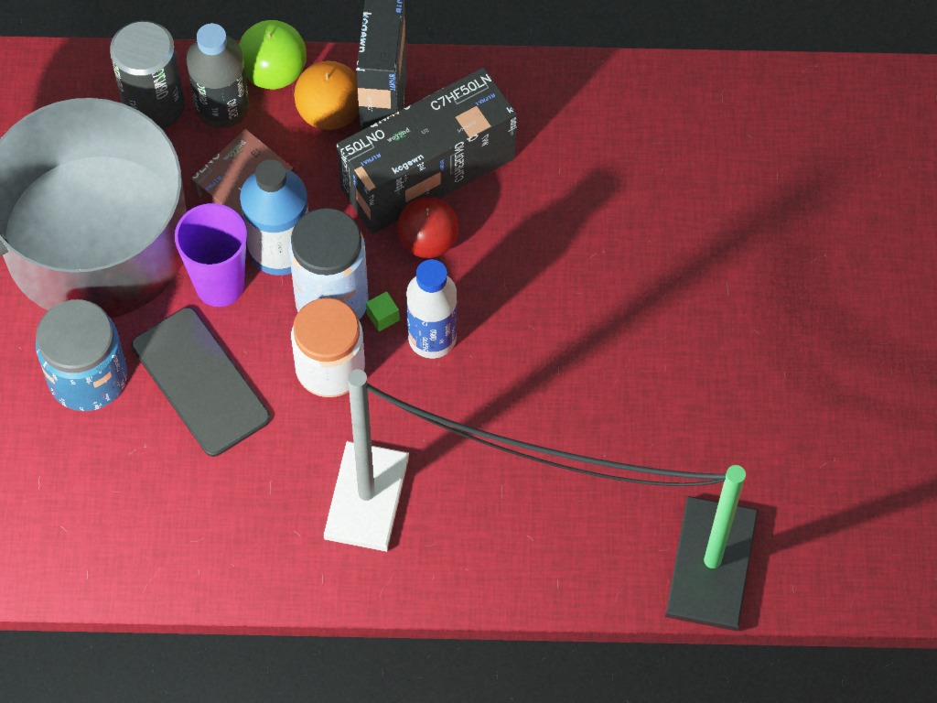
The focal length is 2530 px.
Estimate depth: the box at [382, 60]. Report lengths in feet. 8.3 feet.
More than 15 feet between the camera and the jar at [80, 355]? No.
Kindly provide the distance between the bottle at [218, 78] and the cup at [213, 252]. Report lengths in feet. 0.6 feet.
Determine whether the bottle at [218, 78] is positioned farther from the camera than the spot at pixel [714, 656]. No.
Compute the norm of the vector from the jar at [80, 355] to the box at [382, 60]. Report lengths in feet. 1.4 feet.
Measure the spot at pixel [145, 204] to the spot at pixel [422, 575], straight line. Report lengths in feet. 1.7 feet.
